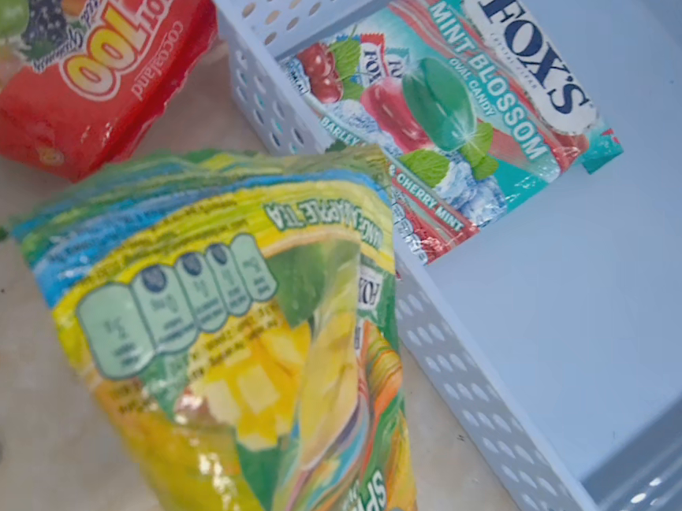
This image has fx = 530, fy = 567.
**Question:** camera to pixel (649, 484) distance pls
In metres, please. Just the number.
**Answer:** 0.292

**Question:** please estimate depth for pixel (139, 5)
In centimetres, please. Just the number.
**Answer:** 23.5

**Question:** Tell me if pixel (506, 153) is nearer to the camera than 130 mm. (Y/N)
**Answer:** N

